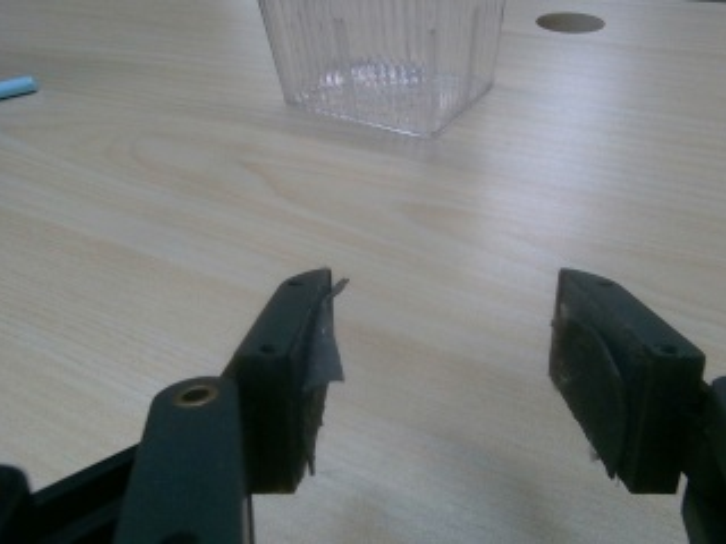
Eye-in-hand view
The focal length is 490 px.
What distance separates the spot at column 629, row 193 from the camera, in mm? 200 millimetres or so.
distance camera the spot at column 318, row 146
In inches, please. The depth is 9.9 inches.
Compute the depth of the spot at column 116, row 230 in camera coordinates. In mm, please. Estimated at 216 millimetres.
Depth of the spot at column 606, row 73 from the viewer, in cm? About 28.5 centimetres from the camera.
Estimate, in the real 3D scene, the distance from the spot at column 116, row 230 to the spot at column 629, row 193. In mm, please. I get 217 millimetres.
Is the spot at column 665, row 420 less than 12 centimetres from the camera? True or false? True
